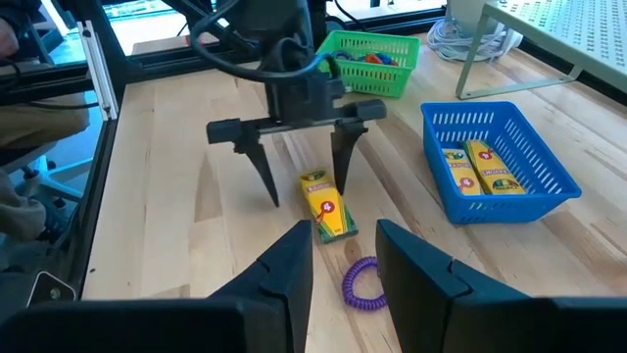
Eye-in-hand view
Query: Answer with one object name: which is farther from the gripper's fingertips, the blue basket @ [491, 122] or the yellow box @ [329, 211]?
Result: blue basket
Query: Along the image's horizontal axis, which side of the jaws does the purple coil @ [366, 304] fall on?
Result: right
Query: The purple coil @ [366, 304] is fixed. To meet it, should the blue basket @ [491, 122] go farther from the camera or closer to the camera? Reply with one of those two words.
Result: closer
